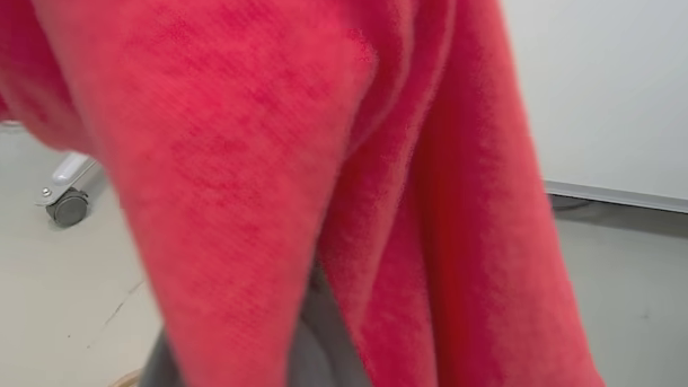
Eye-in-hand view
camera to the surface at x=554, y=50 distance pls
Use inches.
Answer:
25.0 in
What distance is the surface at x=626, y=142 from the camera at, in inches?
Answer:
27.0 in
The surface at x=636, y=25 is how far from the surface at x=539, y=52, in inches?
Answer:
3.7 in
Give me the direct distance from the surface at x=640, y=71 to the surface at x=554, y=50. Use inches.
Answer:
3.5 in
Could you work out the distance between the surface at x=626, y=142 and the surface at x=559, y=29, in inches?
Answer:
6.5 in
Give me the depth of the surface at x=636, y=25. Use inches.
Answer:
23.4 in
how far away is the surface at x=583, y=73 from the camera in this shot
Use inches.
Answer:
25.4 in
